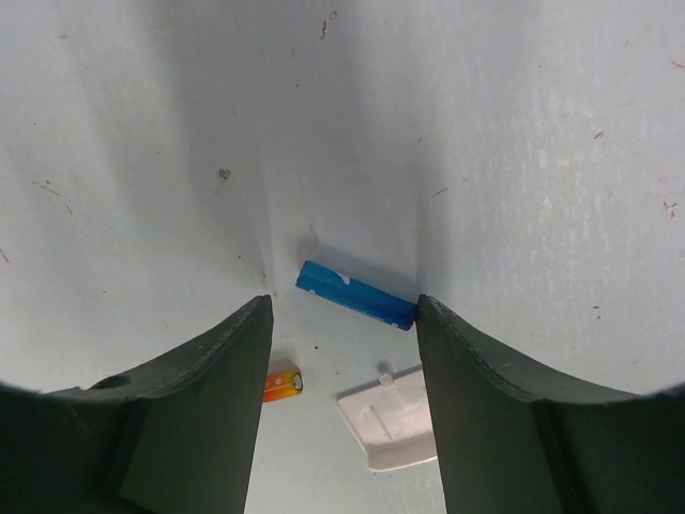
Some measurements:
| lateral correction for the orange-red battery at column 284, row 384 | Left |
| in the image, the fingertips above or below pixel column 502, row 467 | Above |
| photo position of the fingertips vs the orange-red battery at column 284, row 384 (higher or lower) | Higher |
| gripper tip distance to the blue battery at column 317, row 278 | 1.4 centimeters |
